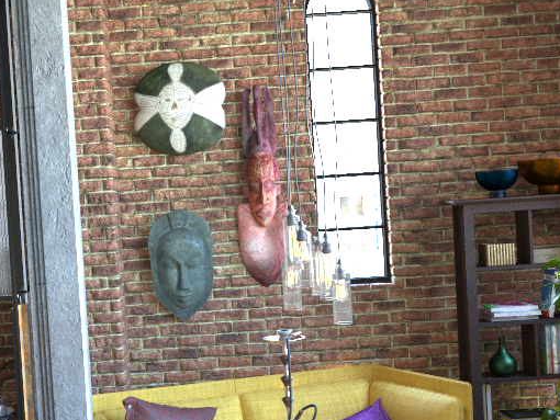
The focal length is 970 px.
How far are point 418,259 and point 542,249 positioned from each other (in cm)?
66

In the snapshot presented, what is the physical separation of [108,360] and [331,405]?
123 centimetres

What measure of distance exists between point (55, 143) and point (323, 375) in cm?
228

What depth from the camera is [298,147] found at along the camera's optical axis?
219 inches

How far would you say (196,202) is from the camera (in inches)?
217

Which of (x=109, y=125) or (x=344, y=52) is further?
(x=344, y=52)

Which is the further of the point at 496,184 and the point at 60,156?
the point at 496,184

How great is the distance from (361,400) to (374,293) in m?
0.62

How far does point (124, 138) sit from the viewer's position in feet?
18.0

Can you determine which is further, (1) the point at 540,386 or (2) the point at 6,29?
(1) the point at 540,386

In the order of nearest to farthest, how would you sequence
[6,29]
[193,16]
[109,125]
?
1. [6,29]
2. [109,125]
3. [193,16]

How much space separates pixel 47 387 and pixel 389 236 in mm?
2399

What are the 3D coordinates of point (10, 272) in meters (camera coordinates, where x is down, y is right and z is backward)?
(0.25, -1.05, -3.70)

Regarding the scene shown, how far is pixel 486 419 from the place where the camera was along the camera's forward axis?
5.37 meters

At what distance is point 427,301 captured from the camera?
18.5 ft

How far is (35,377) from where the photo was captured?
395 centimetres

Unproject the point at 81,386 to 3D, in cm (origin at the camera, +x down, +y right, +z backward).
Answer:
(74, -82, -397)

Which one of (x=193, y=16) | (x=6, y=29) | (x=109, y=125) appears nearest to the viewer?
(x=6, y=29)

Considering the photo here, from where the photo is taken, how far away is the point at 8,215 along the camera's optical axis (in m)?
3.68

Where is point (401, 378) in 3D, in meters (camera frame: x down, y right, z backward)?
(0.92, 0.66, -5.38)

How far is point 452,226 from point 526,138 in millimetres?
639

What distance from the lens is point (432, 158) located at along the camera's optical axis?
5.62 metres

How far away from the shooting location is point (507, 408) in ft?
18.6
